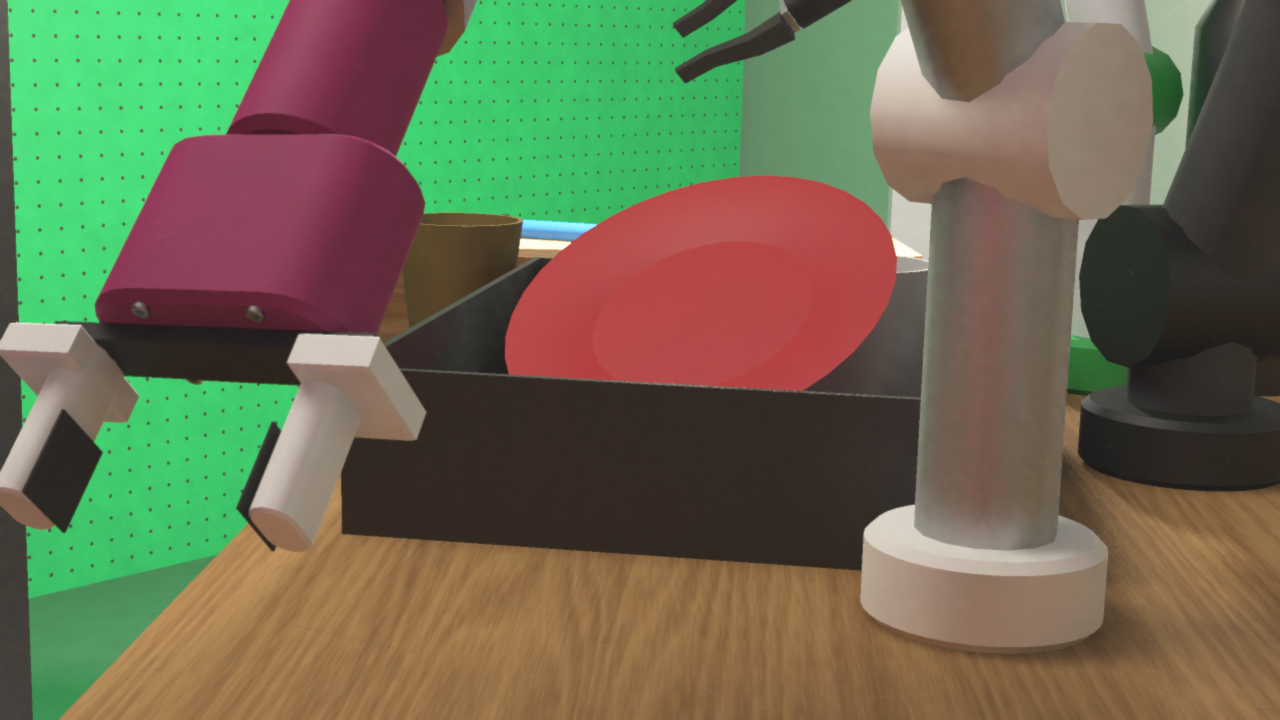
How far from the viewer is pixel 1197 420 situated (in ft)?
3.032

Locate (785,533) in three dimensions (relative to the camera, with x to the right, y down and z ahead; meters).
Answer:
(0.062, 0.073, 0.774)

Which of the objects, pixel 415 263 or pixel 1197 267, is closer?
pixel 1197 267

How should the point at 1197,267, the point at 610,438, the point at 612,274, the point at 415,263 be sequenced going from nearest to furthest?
the point at 610,438 < the point at 1197,267 < the point at 612,274 < the point at 415,263

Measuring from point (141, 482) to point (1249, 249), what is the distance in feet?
10.475

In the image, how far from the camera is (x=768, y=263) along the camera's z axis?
97.5cm

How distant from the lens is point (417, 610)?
2.311ft

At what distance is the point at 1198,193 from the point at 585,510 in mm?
353

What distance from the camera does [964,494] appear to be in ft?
2.238

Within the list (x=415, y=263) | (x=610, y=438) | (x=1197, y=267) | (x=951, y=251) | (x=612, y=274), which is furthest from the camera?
(x=415, y=263)

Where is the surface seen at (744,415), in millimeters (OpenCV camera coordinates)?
(44, 23, 768)

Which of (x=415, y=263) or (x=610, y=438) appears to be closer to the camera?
(x=610, y=438)

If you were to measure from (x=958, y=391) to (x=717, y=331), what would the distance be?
27.8 centimetres

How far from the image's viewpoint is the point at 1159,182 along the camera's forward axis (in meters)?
4.273

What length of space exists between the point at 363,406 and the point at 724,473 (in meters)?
0.343

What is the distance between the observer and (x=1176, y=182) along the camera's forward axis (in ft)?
3.022

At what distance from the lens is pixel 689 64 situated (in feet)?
4.234

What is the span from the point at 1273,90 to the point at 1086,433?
20.6 centimetres

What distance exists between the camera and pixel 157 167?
3.712 m

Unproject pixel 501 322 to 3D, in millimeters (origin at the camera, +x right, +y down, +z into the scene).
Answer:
(-82, -22, 1076)

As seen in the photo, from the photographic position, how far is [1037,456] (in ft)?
2.227

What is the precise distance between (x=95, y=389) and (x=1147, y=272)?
600mm
